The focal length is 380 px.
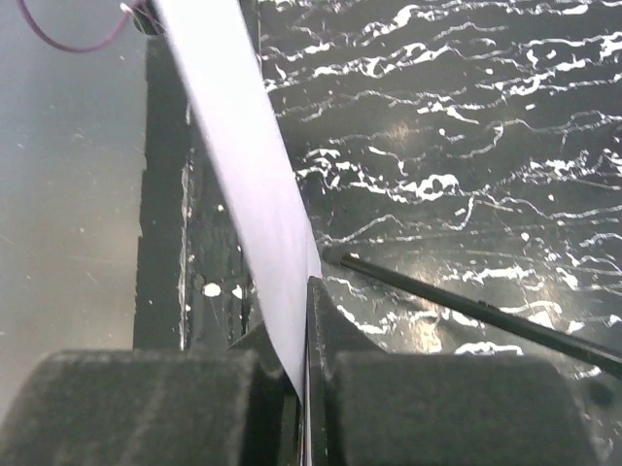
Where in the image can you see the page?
[243, 165]

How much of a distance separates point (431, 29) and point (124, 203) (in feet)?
1.345

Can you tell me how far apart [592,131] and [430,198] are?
0.179 meters

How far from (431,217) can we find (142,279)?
1.031ft

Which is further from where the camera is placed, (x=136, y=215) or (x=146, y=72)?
(x=146, y=72)

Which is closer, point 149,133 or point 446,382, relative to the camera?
point 446,382

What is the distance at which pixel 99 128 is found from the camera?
0.472m

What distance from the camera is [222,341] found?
0.388m

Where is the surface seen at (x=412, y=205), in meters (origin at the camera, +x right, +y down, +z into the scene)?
(0.104, -0.033, 0.392)

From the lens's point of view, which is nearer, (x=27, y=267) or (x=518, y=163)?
(x=518, y=163)

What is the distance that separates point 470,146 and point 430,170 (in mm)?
51

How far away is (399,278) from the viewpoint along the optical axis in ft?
1.051

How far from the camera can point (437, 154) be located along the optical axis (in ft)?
1.319

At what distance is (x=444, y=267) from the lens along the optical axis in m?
0.372

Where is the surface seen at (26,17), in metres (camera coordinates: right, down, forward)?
(-0.403, -0.310, 0.534)

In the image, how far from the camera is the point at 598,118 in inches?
15.28

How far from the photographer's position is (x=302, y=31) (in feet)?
1.525

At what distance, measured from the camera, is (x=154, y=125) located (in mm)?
461
